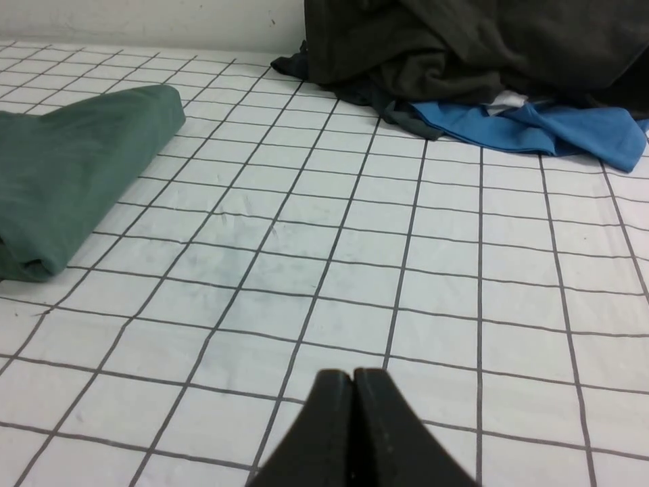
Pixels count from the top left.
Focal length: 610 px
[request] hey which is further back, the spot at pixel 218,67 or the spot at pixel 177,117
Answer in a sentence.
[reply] It's the spot at pixel 218,67.
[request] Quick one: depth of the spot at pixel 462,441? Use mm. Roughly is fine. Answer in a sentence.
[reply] It's about 276mm away.
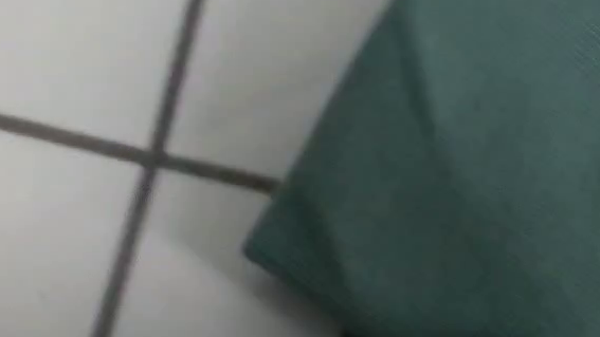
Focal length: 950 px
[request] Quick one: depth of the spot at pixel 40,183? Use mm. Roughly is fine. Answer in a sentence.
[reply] It's about 147mm away.
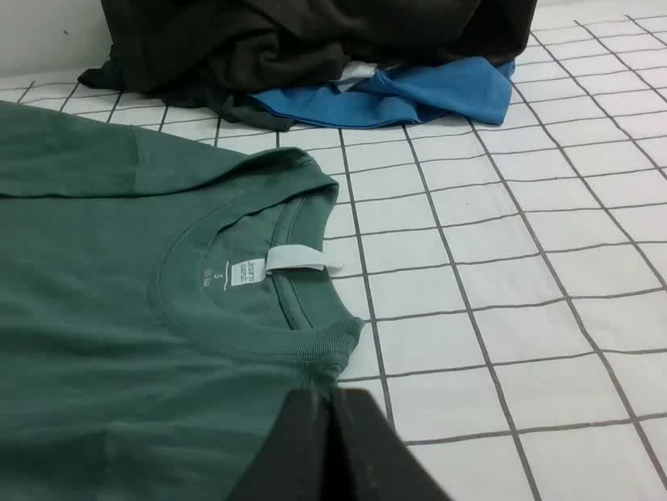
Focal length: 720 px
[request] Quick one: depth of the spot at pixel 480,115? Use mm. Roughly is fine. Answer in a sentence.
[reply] It's about 536mm away.
